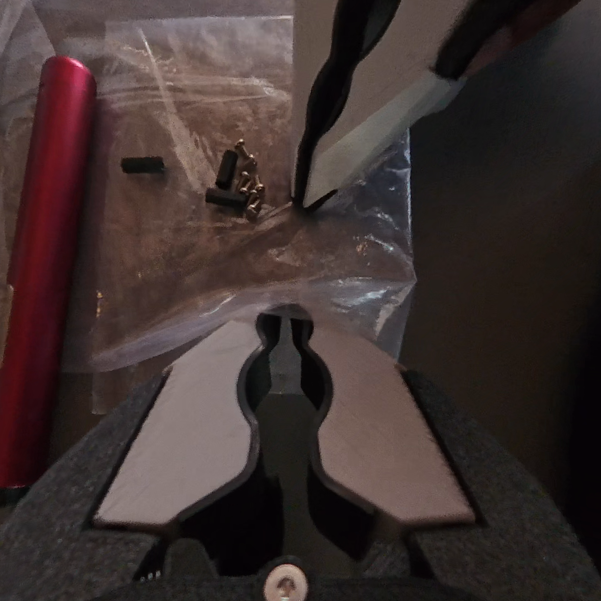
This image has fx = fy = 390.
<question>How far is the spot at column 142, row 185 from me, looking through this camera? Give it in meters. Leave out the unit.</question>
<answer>0.167</answer>
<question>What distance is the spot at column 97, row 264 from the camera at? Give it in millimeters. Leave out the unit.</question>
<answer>157</answer>
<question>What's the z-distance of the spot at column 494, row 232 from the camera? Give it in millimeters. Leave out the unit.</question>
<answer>166</answer>
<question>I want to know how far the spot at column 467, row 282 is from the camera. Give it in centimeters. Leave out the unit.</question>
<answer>16.0</answer>
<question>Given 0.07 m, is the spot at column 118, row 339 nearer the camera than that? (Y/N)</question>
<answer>N</answer>
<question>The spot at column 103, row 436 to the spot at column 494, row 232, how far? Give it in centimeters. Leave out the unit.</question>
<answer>15.8</answer>
